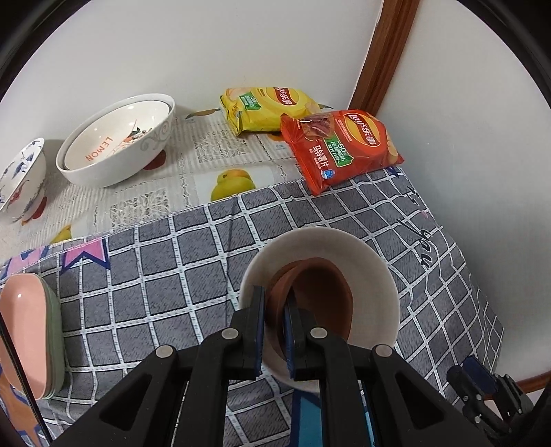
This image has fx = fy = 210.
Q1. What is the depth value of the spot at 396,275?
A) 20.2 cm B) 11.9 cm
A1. A)

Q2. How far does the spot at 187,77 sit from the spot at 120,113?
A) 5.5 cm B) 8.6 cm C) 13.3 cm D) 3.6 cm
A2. C)

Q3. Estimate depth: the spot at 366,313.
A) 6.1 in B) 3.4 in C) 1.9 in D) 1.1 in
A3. A)

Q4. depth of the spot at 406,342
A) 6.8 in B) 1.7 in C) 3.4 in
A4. A)

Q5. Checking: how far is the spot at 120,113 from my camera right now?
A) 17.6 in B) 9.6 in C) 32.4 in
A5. B)

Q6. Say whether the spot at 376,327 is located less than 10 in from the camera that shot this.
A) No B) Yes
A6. B)

